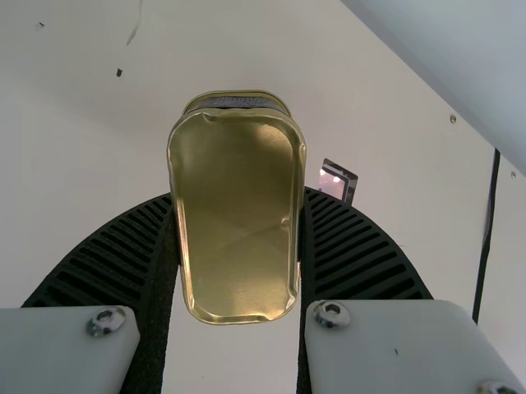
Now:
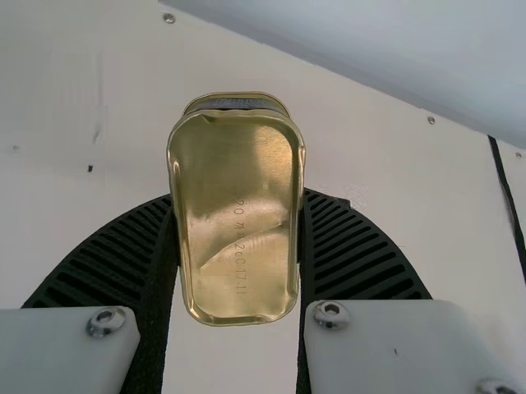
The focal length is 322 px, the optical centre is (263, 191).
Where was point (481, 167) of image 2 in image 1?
[479, 176]
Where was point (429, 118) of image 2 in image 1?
[451, 116]
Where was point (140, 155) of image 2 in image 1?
[176, 74]
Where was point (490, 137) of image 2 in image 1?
[496, 150]
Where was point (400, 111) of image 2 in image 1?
[429, 101]
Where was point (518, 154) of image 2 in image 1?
[513, 173]
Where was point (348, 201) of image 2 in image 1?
[357, 176]
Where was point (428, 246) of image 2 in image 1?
[411, 236]
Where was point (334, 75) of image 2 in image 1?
[381, 45]
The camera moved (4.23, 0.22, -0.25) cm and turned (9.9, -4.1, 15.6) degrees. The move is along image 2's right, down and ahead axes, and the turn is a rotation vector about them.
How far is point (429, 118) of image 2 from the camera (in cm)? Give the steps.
Match in image 1: (451, 116)
Lens distortion: small
With the camera's turn undone = (451, 116) rotated by (-9.9, 4.1, -15.6) degrees = (455, 120)
Parallax in x = 455 - 429 = 26 px
Pixels from centre = 455 - 263 = 192 px
Depth = (focal length × move right - pixels from centre × move ahead) / parallax = (322 × 4.23 - 192 × (-0.25)) / 26 = (1362.06 - (-48)) / 26 = 1410.06 / 26 = 54.2 cm
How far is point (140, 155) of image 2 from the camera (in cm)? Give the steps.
Match in image 1: (176, 74)
Lens distortion: small
With the camera's turn undone = (176, 74) rotated by (-9.9, 4.1, -15.6) degrees = (184, 157)
Parallax in x = 184 - 140 = 44 px
Pixels from centre = 184 - 263 = -79 px
Depth = (focal length × move right - pixels from centre × move ahead) / parallax = (322 × 4.23 - (-79) × (-0.25)) / 44 = (1362.06 - 19.75) / 44 = 1342.31 / 44 = 30.5 cm
